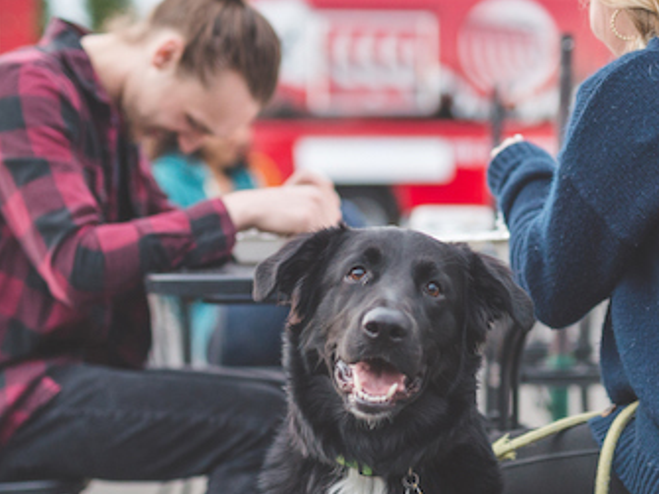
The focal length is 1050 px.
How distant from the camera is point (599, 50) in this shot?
41.1 feet

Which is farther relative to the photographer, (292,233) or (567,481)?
(292,233)

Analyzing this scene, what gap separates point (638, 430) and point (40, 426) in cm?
117

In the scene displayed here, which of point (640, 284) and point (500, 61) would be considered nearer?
point (640, 284)

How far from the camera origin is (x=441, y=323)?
1.82 m

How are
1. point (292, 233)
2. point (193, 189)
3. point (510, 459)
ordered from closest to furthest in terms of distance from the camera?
point (510, 459)
point (292, 233)
point (193, 189)

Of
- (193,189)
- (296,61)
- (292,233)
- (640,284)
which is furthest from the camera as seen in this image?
(296,61)

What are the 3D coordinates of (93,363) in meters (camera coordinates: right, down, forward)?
(-0.53, 0.26, 2.39)

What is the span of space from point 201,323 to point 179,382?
217 centimetres

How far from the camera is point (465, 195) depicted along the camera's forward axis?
41.6 feet

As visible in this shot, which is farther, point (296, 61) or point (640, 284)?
point (296, 61)

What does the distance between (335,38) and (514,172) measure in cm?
1096

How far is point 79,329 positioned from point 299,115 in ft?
34.3

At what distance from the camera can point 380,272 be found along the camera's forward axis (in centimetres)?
186

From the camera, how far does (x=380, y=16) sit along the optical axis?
12.7 meters

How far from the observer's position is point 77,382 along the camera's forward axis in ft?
7.06

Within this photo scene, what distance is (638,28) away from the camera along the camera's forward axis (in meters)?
1.70

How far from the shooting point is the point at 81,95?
2.31m

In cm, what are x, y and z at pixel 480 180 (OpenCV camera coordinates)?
(185, -82, 1269)

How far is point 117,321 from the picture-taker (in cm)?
241

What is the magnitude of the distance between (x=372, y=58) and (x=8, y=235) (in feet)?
35.3

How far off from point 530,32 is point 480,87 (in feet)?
3.42

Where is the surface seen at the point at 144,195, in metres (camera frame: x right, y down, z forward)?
(-0.46, -0.13, 2.66)
